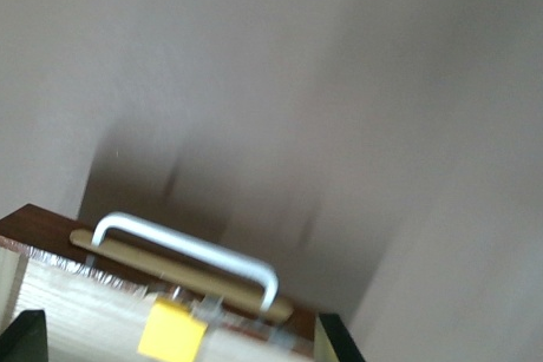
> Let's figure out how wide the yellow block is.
approx. 1.9 inches
